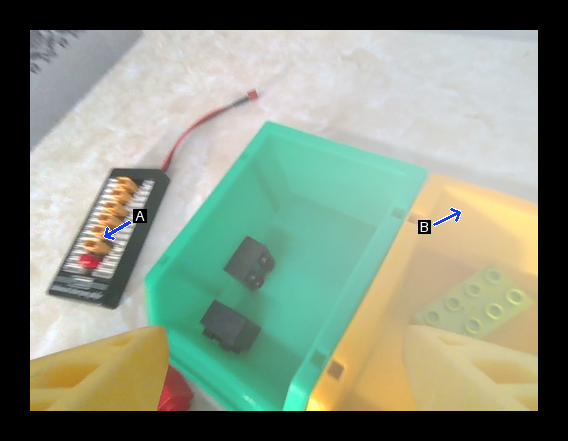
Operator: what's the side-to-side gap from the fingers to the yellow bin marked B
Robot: 4.0 inches to the right
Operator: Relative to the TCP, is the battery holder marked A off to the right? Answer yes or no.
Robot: no
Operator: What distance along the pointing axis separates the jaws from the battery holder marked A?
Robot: 7.6 inches
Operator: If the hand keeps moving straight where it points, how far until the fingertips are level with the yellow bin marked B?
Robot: 3.8 inches
